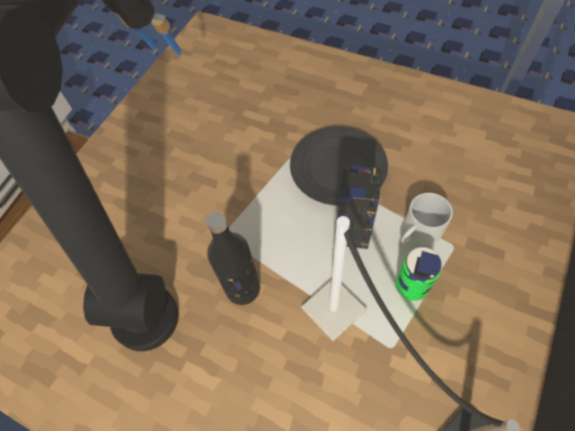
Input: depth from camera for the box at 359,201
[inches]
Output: roughly 32 inches
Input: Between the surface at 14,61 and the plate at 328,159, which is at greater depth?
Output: the plate at 328,159
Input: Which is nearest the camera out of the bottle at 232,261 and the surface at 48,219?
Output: the surface at 48,219
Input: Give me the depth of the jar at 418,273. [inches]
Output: roughly 32 inches
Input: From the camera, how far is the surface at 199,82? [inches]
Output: roughly 50 inches
